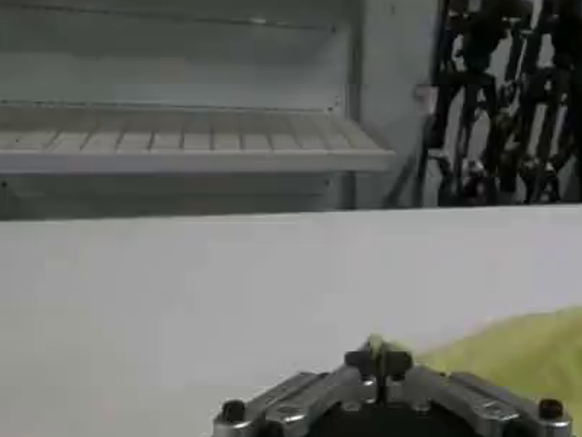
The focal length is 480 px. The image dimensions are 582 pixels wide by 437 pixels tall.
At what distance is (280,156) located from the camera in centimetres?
93.8

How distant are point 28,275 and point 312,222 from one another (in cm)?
24.9

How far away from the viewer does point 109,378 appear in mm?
286

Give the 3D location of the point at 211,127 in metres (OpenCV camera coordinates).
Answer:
(-0.172, -0.200, 1.094)

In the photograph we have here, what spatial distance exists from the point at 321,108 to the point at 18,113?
27.28 inches

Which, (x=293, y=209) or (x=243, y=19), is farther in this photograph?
(x=293, y=209)

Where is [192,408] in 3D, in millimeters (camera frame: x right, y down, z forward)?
(-53, 104, 264)

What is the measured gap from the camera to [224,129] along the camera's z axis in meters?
1.079

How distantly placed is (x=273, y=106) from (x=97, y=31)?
1.403 ft

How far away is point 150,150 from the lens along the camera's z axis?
3.047 ft

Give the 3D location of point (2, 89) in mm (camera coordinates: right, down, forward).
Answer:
(-644, -289, 1172)

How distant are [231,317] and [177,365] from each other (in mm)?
57

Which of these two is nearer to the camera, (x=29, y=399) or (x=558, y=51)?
(x=29, y=399)

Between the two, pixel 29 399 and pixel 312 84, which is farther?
pixel 312 84

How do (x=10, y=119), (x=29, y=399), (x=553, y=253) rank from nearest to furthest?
(x=29, y=399) → (x=553, y=253) → (x=10, y=119)

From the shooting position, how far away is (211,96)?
4.081 feet

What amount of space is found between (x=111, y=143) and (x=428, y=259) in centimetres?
72.9

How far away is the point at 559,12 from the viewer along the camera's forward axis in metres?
1.092

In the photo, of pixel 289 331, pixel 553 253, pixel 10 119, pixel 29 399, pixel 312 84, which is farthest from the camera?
pixel 312 84

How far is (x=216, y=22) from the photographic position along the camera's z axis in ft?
3.881

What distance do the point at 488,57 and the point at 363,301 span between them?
2.967ft

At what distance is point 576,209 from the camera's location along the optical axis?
55.8 cm

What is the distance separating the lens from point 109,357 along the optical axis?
0.302 m
